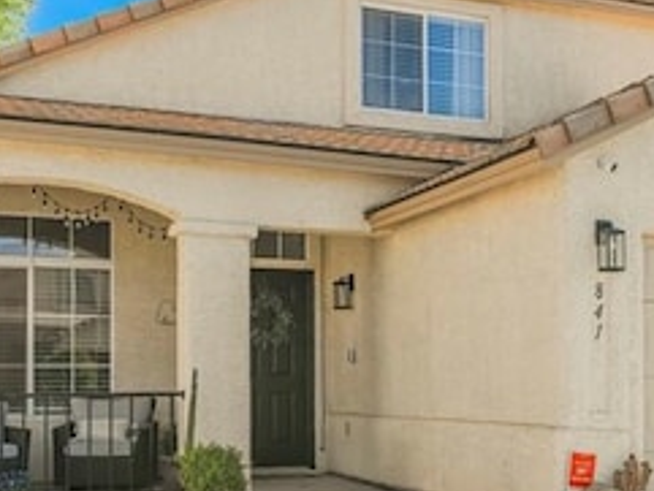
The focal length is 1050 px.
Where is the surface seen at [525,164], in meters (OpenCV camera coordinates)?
(1.70, -0.71, 9.00)

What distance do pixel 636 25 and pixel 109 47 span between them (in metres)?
6.76

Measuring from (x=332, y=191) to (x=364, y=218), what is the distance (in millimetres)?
460

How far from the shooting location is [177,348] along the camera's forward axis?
1219 centimetres

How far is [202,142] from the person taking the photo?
11.4 m

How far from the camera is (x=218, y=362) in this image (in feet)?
37.7

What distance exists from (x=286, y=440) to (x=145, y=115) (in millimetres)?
4572

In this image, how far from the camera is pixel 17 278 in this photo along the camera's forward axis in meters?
13.1

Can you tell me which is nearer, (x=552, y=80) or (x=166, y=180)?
(x=166, y=180)

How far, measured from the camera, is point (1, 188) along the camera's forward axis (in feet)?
42.9

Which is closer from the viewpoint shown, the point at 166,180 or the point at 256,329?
the point at 166,180

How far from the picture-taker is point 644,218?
29.6 feet

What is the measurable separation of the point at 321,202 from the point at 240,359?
1.94 metres

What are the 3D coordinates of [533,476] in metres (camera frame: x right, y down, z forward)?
(1.81, 2.04, 9.07)

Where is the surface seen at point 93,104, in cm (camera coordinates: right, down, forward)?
(-251, -153, 1264)

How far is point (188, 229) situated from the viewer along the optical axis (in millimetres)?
11553

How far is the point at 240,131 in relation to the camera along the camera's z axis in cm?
1186

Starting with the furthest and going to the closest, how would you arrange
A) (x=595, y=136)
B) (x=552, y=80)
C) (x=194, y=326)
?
(x=552, y=80)
(x=194, y=326)
(x=595, y=136)

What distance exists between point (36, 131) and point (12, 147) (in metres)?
0.36

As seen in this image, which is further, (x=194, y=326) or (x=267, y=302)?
(x=267, y=302)

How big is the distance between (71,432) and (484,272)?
5.07 m

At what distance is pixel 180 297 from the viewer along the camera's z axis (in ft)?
38.0

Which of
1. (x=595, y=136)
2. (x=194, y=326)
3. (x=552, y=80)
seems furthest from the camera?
(x=552, y=80)
